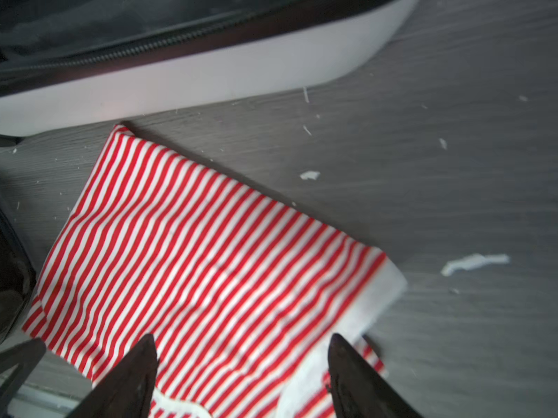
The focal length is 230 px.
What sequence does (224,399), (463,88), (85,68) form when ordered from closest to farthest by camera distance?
(85,68) → (463,88) → (224,399)

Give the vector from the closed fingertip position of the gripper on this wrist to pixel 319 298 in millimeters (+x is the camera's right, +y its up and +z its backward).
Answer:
(42, -8, -75)

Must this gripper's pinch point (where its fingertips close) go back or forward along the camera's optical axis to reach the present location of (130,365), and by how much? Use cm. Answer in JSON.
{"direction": "back", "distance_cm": 3.0}

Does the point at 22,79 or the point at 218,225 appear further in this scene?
the point at 218,225

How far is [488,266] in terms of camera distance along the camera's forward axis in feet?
0.517

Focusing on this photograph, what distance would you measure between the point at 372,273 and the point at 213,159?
0.138 meters

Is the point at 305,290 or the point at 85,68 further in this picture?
the point at 305,290

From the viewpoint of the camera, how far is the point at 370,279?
163 mm

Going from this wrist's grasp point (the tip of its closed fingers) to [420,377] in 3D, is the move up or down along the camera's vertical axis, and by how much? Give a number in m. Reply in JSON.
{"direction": "down", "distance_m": 0.053}

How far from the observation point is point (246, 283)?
0.174 metres

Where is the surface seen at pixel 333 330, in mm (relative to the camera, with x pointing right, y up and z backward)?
(36, -78, -167)

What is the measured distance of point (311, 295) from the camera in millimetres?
169

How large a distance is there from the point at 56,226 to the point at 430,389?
0.354 m

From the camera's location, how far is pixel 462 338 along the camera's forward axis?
0.163 metres

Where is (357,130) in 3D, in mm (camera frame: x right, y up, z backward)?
(50, 48, -164)

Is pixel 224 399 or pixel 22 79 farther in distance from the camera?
pixel 224 399

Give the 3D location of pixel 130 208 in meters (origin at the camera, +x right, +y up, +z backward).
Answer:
(-0.129, 0.000, -0.187)

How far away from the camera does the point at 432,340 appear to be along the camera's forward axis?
0.545 feet

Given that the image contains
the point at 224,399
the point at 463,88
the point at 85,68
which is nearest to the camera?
the point at 85,68

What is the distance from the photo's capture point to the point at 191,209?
179 millimetres

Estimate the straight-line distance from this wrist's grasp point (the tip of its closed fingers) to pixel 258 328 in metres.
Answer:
0.086

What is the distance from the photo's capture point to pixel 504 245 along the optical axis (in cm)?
15.5

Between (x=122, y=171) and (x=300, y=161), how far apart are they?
0.495 feet

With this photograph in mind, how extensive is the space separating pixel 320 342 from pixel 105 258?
189 mm

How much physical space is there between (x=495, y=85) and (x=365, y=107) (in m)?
0.066

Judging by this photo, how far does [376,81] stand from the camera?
0.159m

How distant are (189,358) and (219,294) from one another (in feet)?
0.190
